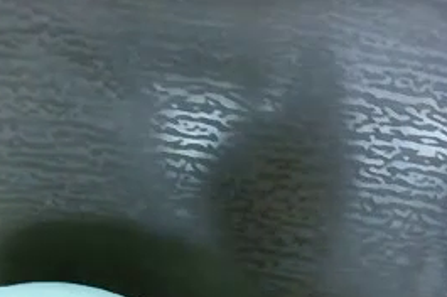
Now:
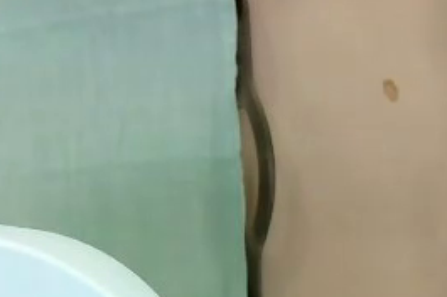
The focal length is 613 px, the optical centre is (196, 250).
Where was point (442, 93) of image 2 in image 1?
out of view
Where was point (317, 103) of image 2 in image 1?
out of view
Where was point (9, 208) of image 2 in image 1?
out of view
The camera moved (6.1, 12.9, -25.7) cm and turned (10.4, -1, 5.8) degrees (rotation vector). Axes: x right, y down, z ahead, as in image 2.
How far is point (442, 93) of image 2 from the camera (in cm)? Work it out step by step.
In image 1: out of view, so can't triangulate
Depth by eye ≈ 41.2 cm
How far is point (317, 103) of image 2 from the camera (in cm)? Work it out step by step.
In image 1: out of view, so can't triangulate
Depth by eye ≈ 42.3 cm
